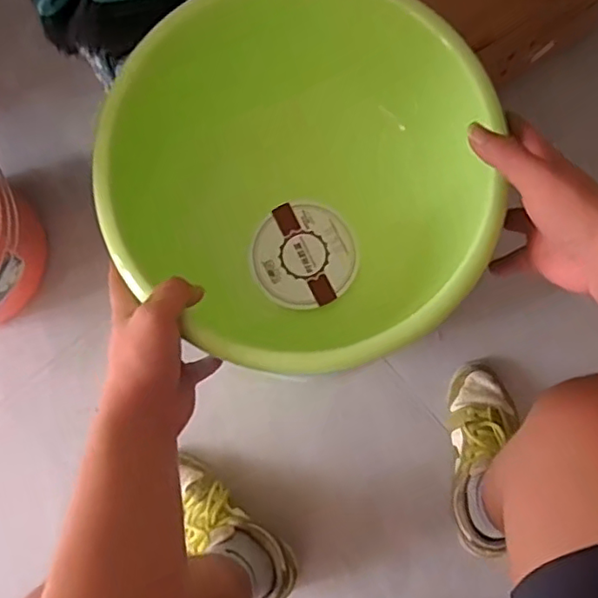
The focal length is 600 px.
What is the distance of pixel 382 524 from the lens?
0.885 m

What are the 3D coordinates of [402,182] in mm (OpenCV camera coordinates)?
(93, -105, 531)

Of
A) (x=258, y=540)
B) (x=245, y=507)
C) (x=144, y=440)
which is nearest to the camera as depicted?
(x=144, y=440)

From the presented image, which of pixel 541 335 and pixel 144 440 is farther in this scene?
pixel 541 335

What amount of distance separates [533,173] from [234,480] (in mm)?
673

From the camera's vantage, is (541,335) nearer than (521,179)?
No

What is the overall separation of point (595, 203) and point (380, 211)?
20.8 centimetres

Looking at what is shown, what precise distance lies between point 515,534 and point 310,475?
1.527ft

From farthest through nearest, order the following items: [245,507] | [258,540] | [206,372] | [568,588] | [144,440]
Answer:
[245,507] → [258,540] → [206,372] → [568,588] → [144,440]

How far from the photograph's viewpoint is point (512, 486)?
479 mm

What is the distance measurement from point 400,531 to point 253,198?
0.589m

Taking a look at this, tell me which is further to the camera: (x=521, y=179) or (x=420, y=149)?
(x=420, y=149)

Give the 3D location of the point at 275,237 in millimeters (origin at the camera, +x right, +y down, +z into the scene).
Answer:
(-21, -56, 546)

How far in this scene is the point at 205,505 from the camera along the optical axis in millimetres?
825

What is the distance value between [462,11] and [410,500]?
2.325ft

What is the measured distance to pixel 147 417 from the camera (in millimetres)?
381

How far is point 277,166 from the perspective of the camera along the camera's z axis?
539 millimetres

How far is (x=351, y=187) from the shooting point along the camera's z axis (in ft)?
1.781

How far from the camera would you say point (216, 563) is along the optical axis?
642 millimetres

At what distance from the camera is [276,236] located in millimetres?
546

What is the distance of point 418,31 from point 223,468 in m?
0.662

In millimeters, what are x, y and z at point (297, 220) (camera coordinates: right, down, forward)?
(-1, -73, 548)

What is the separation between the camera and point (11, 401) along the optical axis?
3.153 feet
